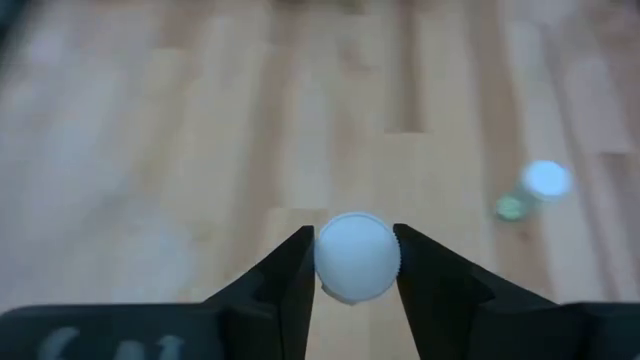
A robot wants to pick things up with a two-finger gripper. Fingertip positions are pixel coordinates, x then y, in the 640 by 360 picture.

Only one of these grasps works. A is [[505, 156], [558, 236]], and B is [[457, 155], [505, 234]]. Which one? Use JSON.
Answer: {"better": "A", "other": "slips"}

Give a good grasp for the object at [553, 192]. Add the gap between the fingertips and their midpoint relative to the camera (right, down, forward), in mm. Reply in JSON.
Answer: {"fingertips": [[502, 162], [557, 229]], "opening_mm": 60, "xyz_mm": [151, 8, 236]}

